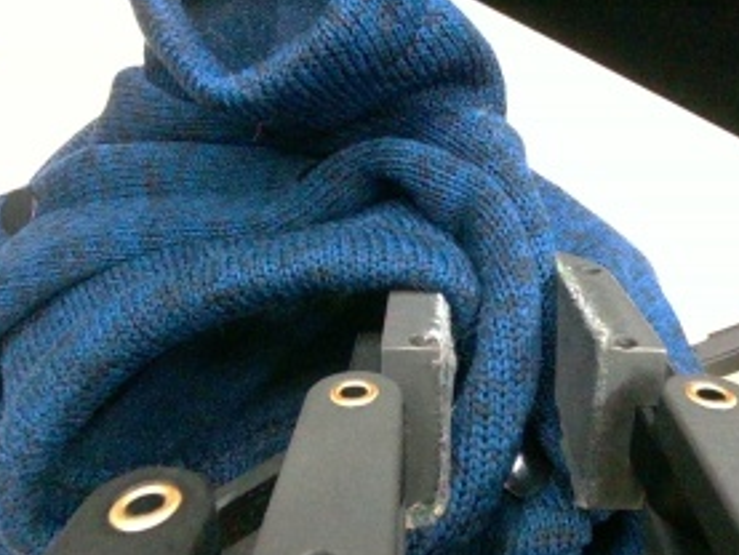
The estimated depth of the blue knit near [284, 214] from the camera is 10.0 cm.
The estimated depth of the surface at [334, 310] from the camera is 10.5 cm.
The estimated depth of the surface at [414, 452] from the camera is 7.9 cm.
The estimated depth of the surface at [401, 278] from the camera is 9.1 cm.
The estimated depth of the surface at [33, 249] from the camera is 10.1 cm.
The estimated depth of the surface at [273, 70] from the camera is 9.3 cm.
